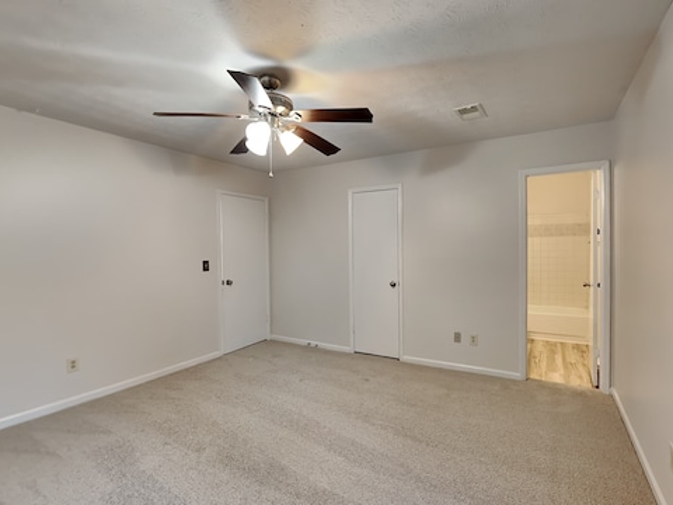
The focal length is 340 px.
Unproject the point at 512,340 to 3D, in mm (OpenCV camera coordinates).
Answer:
(1748, 869, 3289)

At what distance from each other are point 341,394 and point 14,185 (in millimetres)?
3092

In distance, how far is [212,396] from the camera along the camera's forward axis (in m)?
3.13

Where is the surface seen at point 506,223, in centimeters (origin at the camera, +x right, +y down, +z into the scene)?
(169, -28, 329)

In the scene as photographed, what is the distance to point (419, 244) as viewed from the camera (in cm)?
382

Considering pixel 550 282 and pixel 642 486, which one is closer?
pixel 642 486

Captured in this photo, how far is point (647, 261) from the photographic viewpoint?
6.04 feet

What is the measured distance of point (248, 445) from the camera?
2.36 meters

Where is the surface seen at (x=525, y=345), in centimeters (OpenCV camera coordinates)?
(185, 92, 325)

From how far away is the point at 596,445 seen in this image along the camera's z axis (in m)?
2.16

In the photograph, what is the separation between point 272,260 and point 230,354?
1.39 metres

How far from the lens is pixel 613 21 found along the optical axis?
1565 millimetres

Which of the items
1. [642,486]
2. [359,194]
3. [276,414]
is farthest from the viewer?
[359,194]

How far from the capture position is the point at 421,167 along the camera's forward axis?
3.78 meters

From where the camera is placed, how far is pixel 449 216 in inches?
142

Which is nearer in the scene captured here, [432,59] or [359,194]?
[432,59]

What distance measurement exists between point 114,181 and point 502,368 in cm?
416

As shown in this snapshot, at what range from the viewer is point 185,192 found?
393cm

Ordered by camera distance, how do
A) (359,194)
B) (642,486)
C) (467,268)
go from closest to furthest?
(642,486), (467,268), (359,194)

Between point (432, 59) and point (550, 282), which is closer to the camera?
point (432, 59)

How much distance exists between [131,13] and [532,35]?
1.93m

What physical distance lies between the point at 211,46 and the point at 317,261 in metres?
3.04

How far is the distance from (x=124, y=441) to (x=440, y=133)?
3.54 m
